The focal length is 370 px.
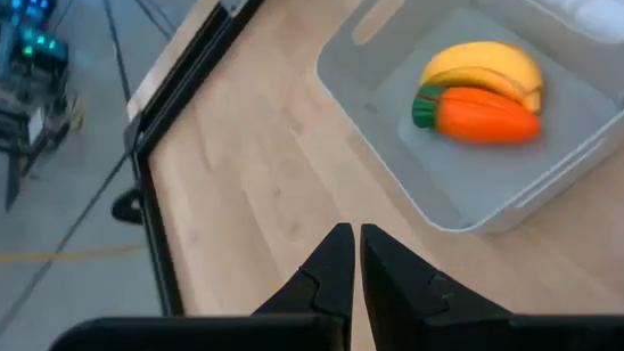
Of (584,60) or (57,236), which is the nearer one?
(584,60)

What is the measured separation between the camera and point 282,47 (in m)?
0.456

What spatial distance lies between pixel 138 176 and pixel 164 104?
0.400 feet

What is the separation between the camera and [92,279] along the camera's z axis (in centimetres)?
231.7

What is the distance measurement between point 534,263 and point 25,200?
435.7 cm

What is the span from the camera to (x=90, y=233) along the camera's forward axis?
8.176 feet

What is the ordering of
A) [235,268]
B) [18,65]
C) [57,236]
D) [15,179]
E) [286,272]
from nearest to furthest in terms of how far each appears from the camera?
1. [286,272]
2. [235,268]
3. [57,236]
4. [18,65]
5. [15,179]

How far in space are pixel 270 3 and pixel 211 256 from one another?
336mm

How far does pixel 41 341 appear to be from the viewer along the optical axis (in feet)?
8.472

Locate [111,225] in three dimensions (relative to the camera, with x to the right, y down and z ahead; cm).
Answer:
(-125.9, 31.1, 234.1)

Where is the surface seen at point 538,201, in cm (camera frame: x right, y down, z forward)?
(13.5, 1.5, 21.4)

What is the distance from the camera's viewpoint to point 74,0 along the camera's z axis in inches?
155.28

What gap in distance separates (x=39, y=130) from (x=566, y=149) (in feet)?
12.934

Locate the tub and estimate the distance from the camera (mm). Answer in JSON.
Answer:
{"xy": [350, 79], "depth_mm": 320}

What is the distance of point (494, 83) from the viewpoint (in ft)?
0.813

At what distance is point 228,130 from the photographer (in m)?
0.488

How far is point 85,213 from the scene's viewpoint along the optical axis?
8.574ft
